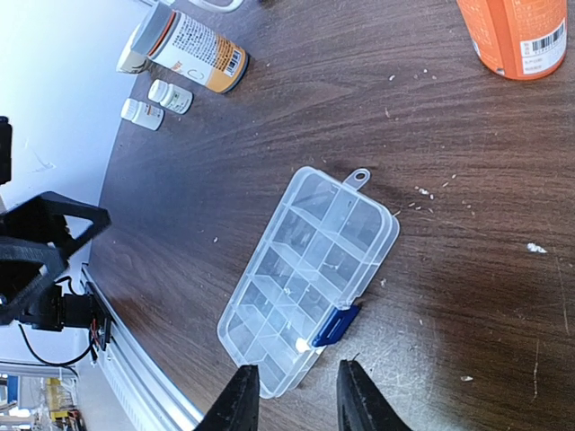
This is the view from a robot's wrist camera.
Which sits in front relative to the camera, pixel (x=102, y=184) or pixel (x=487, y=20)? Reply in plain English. Of pixel (x=102, y=184) and pixel (x=487, y=20), the lower depth value goes to pixel (x=487, y=20).
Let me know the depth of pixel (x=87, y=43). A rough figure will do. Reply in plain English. Pixel (x=87, y=43) is at a depth of 561 mm.
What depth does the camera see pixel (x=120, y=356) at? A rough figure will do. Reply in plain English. The distance from the camera to pixel (x=120, y=356) is 361 mm.
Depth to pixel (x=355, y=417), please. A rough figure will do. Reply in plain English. Seen from the camera, pixel (x=355, y=417) lies at a depth of 71 mm.
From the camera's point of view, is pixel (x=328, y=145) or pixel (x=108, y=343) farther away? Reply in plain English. In terms of distance to the camera, between pixel (x=108, y=343) and pixel (x=328, y=145) the larger belongs to pixel (x=108, y=343).
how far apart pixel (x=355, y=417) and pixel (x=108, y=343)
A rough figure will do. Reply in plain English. The segment joining pixel (x=355, y=417) and pixel (x=108, y=343) has a length of 482 mm.
